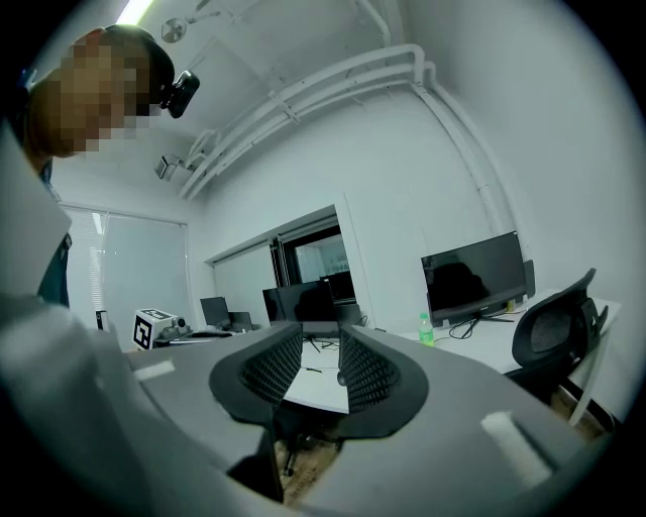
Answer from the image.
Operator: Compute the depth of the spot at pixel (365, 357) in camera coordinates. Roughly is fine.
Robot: About 8 centimeters
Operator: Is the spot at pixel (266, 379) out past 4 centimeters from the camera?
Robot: Yes
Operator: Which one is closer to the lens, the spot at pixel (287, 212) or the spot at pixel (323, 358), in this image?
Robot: The spot at pixel (323, 358)
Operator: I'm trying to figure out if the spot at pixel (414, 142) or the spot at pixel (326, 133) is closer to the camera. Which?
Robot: The spot at pixel (414, 142)
